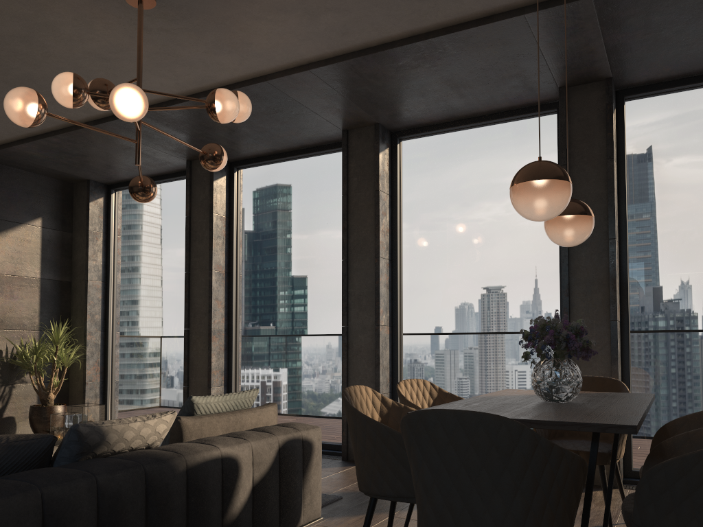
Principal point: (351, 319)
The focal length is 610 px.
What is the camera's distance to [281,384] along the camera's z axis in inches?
242

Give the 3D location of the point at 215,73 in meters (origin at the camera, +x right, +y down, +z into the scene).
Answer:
(-1.02, -1.84, 4.53)

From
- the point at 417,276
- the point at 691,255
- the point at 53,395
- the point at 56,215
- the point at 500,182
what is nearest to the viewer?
the point at 691,255

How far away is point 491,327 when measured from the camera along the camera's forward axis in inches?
202

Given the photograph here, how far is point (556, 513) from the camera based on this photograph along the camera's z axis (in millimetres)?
1722

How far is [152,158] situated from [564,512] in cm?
586

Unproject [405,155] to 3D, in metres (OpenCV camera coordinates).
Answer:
(0.50, -1.51, 5.58)

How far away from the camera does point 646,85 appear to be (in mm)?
4600

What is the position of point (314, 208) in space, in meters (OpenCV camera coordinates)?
(-0.37, -1.10, 6.03)

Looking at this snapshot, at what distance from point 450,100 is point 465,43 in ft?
3.03

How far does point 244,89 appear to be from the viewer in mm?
4697

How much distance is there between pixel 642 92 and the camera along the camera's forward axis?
4611 mm

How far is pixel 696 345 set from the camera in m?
4.41

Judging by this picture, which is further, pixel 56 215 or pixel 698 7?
pixel 56 215

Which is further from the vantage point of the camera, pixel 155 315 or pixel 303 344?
pixel 155 315

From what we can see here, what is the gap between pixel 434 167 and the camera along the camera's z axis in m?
5.44

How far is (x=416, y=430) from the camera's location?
178cm

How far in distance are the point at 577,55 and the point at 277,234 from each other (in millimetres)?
3251

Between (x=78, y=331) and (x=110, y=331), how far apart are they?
359 millimetres

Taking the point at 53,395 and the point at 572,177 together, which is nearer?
the point at 572,177

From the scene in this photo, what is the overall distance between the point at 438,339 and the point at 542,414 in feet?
10.5

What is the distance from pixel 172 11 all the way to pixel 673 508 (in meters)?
3.70

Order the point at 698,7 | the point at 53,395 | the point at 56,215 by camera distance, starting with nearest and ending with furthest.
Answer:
the point at 698,7 → the point at 53,395 → the point at 56,215
